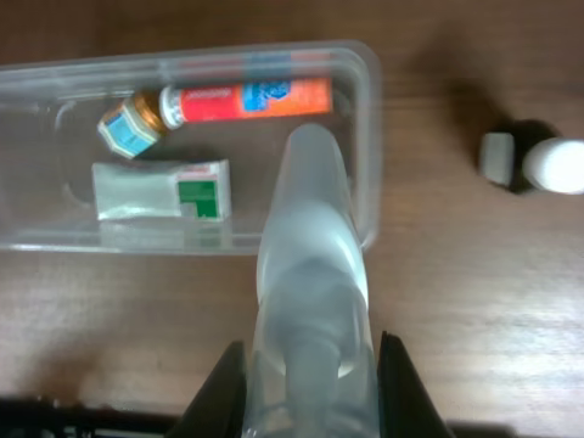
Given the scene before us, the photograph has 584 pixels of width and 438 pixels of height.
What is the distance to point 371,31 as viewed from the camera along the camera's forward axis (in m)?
0.318

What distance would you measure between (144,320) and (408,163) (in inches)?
12.21

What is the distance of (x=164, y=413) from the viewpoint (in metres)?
0.441

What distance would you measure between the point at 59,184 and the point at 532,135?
41.7 cm

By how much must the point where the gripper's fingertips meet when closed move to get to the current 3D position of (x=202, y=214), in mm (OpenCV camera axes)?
(-76, -38, 248)

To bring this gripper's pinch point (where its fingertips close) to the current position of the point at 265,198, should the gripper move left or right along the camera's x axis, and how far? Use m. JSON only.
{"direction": "left", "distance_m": 0.023}

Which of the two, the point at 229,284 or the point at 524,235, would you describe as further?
the point at 229,284

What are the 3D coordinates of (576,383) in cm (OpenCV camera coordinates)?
(25.6, 14.9, 35.6)

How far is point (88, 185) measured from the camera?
0.391 meters

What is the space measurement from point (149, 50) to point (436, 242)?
30.8cm

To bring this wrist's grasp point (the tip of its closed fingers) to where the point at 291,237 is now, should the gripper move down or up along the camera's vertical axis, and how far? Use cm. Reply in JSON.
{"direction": "up", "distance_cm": 3.0}

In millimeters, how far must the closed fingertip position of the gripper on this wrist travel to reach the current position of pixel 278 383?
22

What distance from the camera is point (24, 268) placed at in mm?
428

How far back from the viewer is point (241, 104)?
0.316 metres

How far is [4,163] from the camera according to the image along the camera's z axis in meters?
0.340

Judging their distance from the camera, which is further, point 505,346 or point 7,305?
point 7,305

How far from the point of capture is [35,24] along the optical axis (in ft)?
1.191

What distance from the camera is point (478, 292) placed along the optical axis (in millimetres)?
352

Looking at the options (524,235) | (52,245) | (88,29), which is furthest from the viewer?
(88,29)

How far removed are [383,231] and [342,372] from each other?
289 millimetres

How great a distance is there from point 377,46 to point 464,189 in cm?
13.8

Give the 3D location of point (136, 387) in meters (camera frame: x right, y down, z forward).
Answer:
(-0.174, 0.190, 0.440)

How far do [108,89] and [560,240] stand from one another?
0.415 metres

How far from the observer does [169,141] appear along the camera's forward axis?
365mm

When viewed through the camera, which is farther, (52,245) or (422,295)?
(422,295)

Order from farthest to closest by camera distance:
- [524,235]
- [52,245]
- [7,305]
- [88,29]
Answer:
[7,305]
[88,29]
[524,235]
[52,245]

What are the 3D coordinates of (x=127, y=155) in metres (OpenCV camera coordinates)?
(-0.144, -0.056, 0.343)
